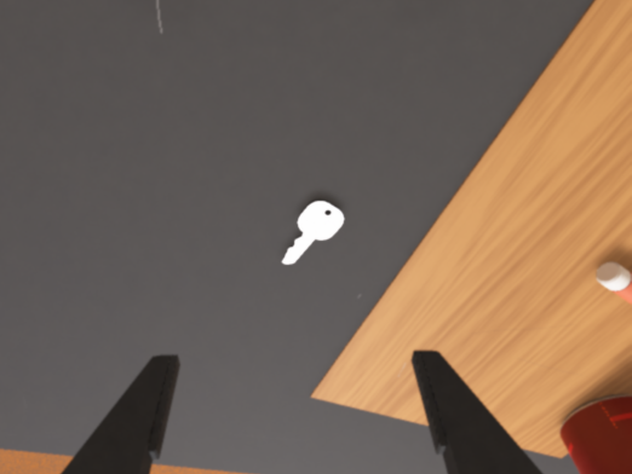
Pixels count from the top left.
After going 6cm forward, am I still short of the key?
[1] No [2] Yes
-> 2
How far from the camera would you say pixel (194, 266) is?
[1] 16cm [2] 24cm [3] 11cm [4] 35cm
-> 2
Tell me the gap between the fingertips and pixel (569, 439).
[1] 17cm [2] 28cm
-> 2
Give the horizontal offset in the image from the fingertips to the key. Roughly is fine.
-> Right: 1cm
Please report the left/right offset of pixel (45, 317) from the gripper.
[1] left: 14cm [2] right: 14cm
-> 1
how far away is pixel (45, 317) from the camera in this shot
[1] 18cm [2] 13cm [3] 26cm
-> 3
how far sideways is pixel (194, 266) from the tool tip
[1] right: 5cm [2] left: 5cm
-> 2
